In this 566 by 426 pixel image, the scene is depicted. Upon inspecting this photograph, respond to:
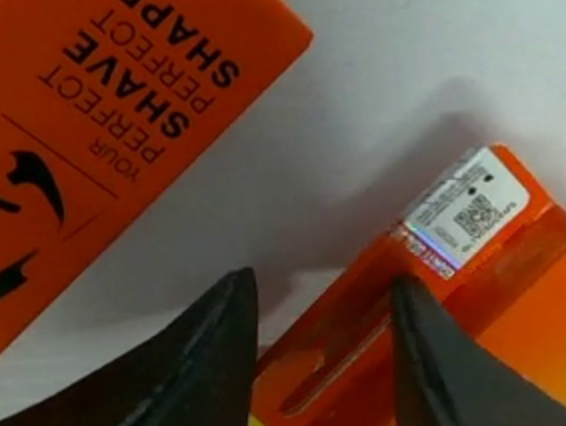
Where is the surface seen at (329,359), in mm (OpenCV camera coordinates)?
(9, 27, 147)

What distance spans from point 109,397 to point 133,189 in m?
0.03

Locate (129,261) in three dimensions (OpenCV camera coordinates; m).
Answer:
(-0.028, 0.009, 0.147)

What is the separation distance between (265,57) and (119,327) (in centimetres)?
6.9

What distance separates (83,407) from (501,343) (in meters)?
0.09

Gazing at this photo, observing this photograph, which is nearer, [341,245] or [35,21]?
[35,21]

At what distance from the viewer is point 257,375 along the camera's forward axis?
145 mm

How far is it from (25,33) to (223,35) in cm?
2.4

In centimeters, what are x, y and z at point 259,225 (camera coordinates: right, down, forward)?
(-0.4, 0.2, 15.0)

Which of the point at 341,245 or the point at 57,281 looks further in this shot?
the point at 341,245

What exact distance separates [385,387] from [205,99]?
0.229 ft

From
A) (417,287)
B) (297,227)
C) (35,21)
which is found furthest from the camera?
(297,227)

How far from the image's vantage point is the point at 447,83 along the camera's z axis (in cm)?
14.5

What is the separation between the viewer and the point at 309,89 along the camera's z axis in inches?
5.46

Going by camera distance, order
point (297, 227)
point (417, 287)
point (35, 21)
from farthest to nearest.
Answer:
point (297, 227) → point (417, 287) → point (35, 21)

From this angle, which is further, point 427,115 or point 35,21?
point 427,115

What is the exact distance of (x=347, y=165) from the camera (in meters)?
0.15

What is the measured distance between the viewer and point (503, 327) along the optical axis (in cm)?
14.4

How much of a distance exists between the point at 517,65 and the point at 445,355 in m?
0.07

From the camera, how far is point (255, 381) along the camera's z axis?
0.14 metres

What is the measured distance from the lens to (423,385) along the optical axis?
0.301 feet

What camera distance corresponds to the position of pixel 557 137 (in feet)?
0.52

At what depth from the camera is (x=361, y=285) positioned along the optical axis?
14.2cm
